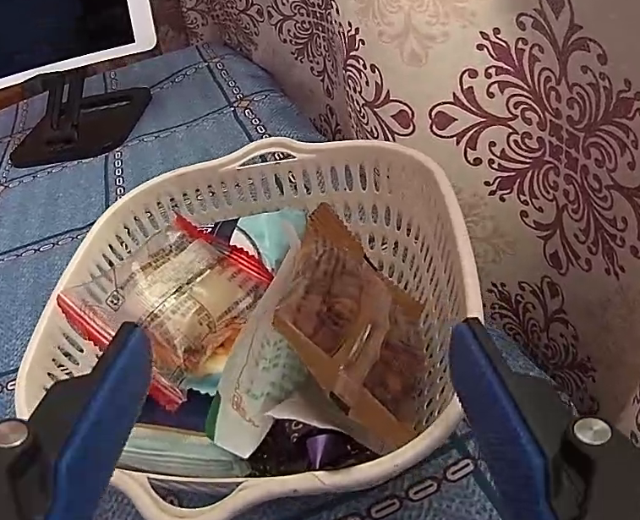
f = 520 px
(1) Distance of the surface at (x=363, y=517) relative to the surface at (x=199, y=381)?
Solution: 8.1 cm.
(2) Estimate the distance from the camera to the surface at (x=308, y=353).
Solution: 14.9 cm.
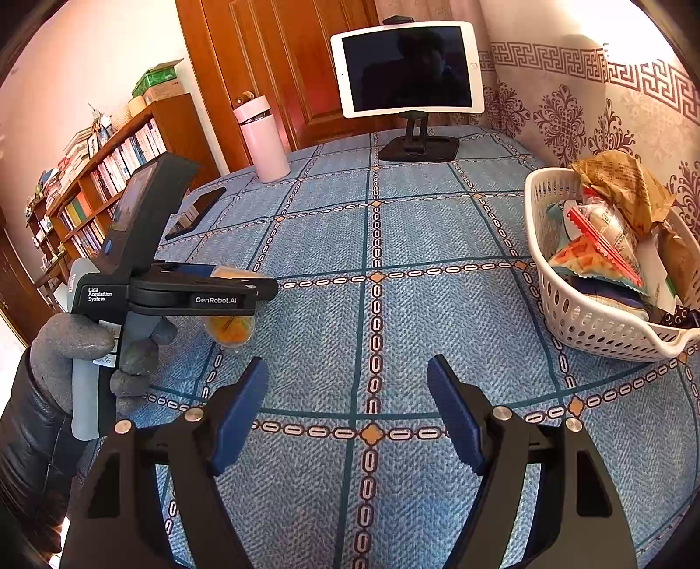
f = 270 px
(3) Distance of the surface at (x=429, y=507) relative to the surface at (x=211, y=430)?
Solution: 10.9 cm.
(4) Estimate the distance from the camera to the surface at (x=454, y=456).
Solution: 11.3 cm.
